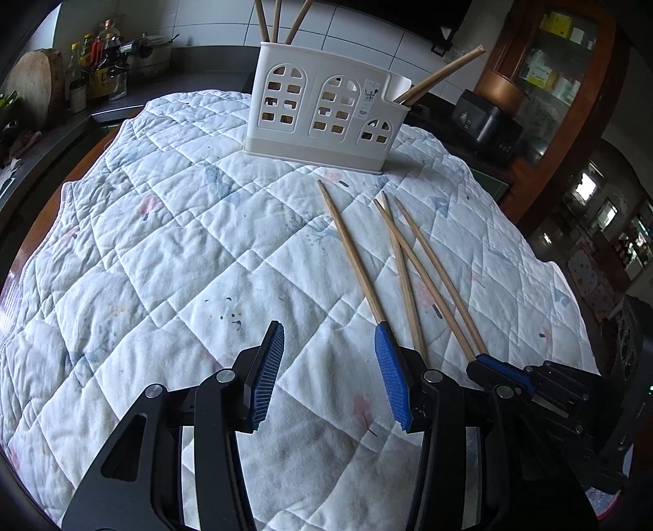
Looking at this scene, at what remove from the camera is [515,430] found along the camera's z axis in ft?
0.148

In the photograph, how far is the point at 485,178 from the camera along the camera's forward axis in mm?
811

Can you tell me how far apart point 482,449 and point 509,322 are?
0.739 ft

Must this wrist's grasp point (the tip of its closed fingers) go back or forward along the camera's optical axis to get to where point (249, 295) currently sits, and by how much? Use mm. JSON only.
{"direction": "forward", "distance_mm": 31}

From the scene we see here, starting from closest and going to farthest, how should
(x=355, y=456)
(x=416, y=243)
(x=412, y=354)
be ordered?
(x=412, y=354) → (x=355, y=456) → (x=416, y=243)

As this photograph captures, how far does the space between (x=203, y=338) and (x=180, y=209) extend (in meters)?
0.124

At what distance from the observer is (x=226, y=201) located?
0.213 metres

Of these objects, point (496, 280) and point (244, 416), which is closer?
point (244, 416)

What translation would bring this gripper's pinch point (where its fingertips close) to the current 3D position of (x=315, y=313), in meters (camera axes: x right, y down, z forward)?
(-0.009, -0.001, 0.038)

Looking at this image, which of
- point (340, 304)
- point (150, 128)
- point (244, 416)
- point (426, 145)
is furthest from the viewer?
point (426, 145)

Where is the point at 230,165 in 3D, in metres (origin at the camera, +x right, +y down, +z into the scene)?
(-0.112, -0.112, 0.253)

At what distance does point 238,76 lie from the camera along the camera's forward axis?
2.253ft

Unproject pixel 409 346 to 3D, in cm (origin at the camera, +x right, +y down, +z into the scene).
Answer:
(5.8, 5.9, 16.9)

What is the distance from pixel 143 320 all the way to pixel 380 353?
14.5cm

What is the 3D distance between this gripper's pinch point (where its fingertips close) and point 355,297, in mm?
60

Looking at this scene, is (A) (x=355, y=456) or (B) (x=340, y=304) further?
(B) (x=340, y=304)

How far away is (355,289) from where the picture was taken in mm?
191

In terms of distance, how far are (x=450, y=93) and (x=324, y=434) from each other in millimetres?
1462

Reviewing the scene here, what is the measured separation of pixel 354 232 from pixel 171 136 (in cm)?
29.4

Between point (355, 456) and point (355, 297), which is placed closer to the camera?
point (355, 456)

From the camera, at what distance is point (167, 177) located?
0.709ft

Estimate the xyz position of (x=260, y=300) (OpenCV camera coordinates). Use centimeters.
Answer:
(-4.6, 2.4, 16.2)

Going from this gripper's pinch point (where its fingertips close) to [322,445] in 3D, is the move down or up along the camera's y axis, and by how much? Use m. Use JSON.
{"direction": "down", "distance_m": 0.066}

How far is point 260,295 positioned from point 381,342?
0.296ft

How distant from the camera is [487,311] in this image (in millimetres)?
219

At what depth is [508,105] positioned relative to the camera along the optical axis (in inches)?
26.05

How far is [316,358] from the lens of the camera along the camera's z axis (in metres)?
0.148
